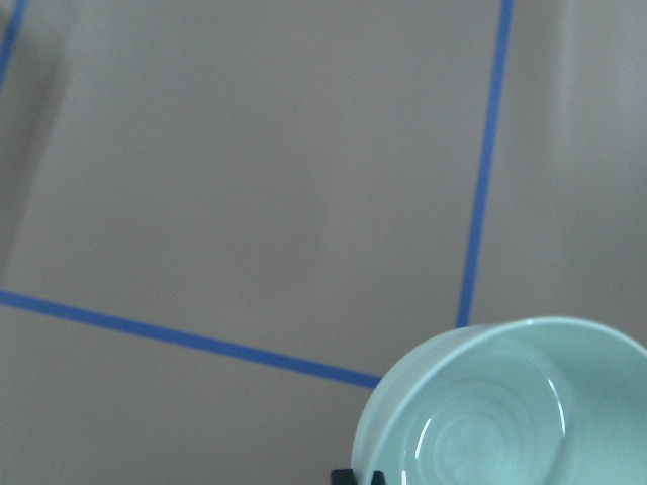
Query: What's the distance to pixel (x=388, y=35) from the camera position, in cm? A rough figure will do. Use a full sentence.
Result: Along the camera's viewing axis, pixel (x=388, y=35) is 41 cm out.
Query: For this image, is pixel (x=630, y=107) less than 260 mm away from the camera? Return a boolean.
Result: False
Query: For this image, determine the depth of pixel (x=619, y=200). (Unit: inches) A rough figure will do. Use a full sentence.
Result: The camera is separated from pixel (x=619, y=200) by 16 in.
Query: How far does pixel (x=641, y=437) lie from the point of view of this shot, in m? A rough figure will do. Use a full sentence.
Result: From where the picture was taken, pixel (x=641, y=437) is about 0.19 m away.
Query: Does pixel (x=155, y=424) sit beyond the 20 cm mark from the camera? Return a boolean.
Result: True
